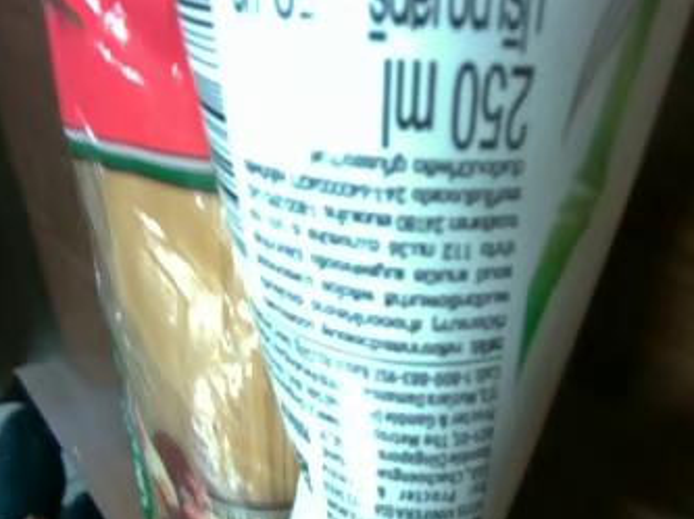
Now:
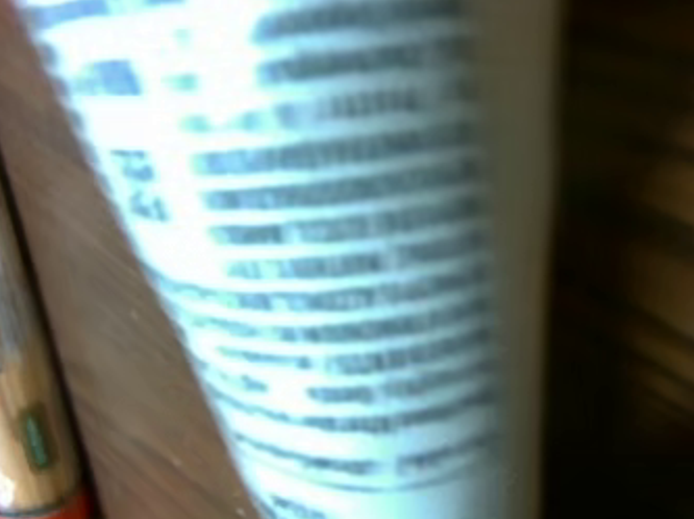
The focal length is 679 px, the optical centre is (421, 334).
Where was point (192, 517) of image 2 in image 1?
out of view
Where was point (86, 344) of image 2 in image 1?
out of view
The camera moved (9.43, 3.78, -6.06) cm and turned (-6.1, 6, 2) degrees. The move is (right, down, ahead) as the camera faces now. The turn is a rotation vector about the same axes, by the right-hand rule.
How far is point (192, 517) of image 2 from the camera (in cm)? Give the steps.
In image 1: out of view, so can't triangulate
Depth by eye ≈ 21.2 cm
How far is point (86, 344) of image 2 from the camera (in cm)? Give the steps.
In image 1: out of view, so can't triangulate
Depth by eye ≈ 21.6 cm
